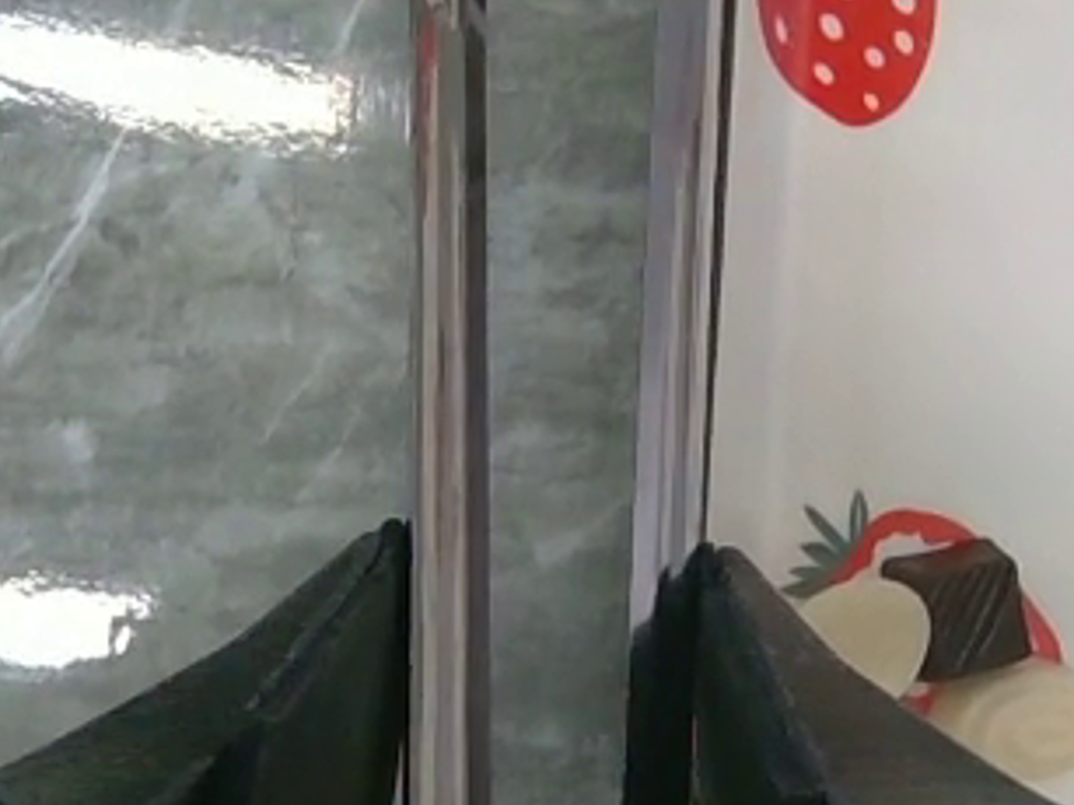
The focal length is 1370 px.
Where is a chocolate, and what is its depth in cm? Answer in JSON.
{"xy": [967, 582], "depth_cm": 28.4}
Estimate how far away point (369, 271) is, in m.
0.276
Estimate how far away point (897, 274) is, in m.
0.294
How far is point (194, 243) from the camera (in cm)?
26.9
